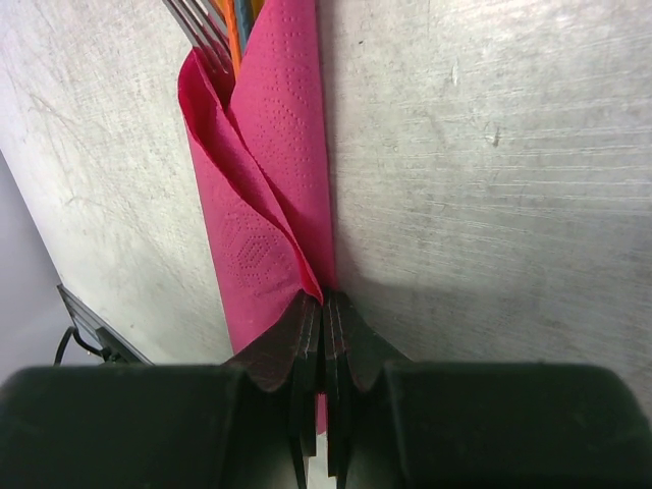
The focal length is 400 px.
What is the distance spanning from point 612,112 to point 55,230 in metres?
0.59

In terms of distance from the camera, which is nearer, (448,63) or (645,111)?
(645,111)

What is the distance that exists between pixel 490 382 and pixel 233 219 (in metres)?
0.12

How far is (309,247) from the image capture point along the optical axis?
135 millimetres

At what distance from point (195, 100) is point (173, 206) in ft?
0.33

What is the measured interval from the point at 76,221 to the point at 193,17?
338 mm

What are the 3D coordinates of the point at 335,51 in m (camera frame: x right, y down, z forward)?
(0.003, -0.053, 0.110)

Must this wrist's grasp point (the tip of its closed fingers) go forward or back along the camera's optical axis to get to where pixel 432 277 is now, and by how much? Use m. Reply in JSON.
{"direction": "back", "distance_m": 0.032}

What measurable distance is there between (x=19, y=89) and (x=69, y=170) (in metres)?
0.10

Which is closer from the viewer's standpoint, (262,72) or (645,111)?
(645,111)

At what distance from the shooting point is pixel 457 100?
92 mm

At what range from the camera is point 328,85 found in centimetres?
11.6

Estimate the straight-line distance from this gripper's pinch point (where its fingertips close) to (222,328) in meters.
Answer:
0.12

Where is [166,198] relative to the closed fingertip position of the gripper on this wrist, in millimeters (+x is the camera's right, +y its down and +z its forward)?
(-87, -44, 78)

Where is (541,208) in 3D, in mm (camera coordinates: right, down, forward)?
(48, -8, 89)

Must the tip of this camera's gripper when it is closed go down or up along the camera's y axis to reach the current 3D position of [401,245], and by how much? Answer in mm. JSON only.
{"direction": "up", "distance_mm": 18}

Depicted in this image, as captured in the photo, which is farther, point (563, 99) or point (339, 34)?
point (339, 34)

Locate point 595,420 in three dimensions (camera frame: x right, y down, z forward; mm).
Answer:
(20, 13, 30)

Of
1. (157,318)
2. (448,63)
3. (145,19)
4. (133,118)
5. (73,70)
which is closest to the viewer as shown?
(448,63)

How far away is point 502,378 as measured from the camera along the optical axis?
32 mm

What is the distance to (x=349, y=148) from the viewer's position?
0.394 ft

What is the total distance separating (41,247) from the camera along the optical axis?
0.65m

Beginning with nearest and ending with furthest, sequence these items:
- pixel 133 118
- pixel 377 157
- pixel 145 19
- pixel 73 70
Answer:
pixel 377 157 < pixel 145 19 < pixel 133 118 < pixel 73 70

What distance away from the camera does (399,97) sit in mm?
102

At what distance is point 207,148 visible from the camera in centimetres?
13.9

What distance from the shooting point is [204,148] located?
0.14m

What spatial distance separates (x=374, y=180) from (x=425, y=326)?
1.91 inches
